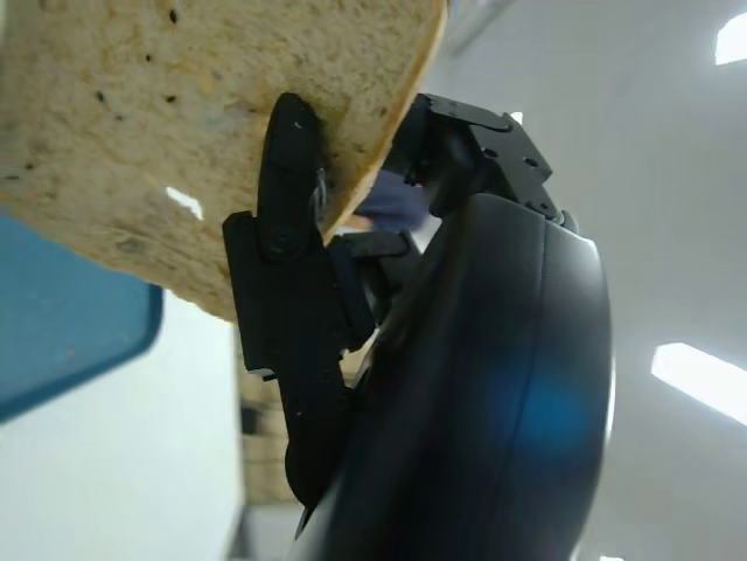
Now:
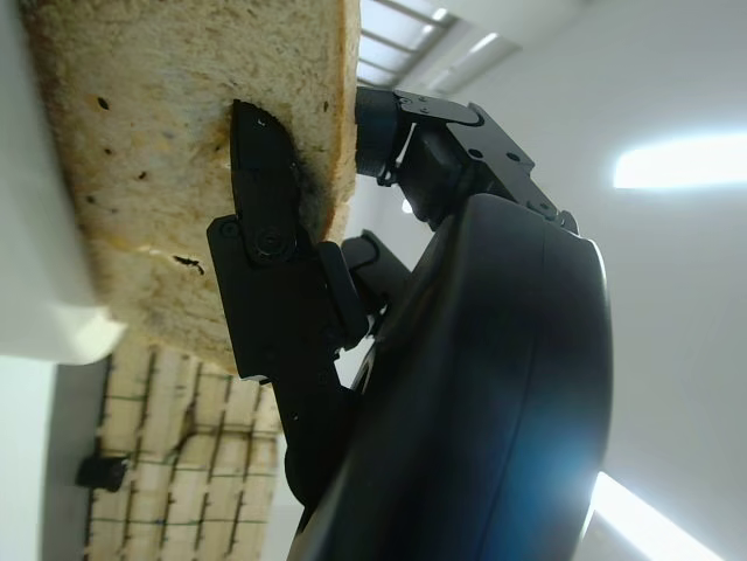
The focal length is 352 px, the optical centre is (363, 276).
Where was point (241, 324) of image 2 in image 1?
on the gripper
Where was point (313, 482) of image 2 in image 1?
on the gripper
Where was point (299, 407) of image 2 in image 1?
on the gripper
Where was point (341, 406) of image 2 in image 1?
on the gripper
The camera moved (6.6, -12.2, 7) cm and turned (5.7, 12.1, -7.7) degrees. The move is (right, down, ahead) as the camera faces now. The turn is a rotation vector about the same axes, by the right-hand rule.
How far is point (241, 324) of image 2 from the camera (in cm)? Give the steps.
In image 1: it moves with the camera, so can't triangulate
Estimated depth ≈ 7.5 cm
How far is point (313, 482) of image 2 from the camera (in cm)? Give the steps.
In image 1: it moves with the camera, so can't triangulate
Estimated depth ≈ 6.8 cm
